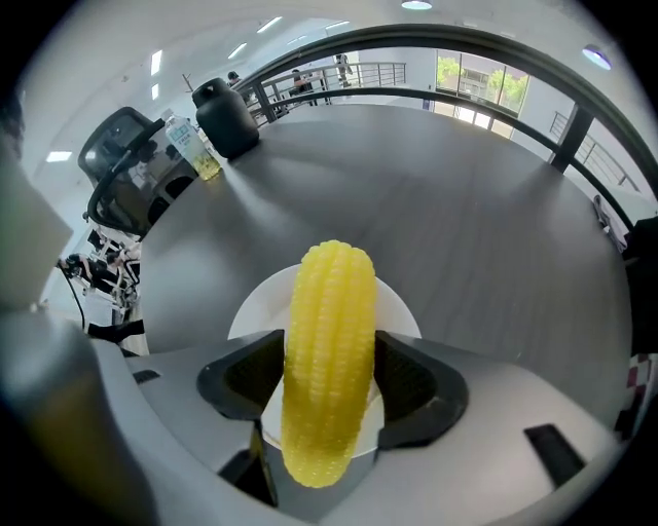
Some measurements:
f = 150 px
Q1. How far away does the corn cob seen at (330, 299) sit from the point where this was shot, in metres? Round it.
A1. The camera is 0.08 m from the corn cob seen at (330, 299).

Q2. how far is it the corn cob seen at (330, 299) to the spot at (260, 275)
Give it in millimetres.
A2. roughly 112 mm

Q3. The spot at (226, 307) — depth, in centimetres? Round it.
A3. The spot at (226, 307) sits about 15 cm away.

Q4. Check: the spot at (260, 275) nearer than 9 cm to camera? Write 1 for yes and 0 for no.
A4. 0

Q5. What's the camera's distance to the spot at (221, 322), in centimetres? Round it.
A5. I'd say 15 cm.

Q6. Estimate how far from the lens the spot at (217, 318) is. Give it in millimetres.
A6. The camera is 148 mm from the spot at (217, 318).

